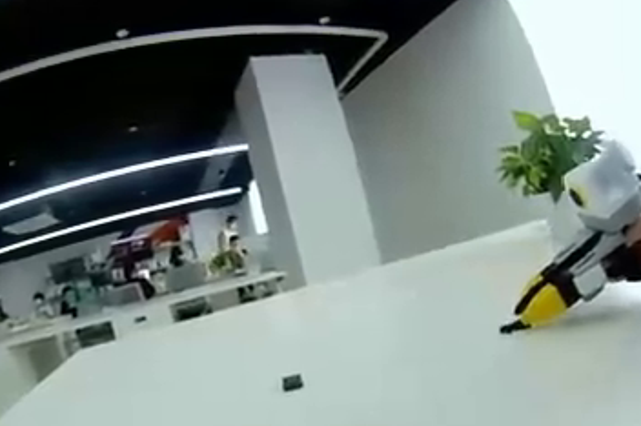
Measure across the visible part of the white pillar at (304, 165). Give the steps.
Actual size: about 92.0 cm
Opposite edges: (255, 177), (354, 154)
Size in pixels = sqrt((354 - 255)^2 + (177 - 154)^2) = 102 px
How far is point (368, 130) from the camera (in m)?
3.772
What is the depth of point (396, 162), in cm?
352.7
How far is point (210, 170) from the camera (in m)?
4.979
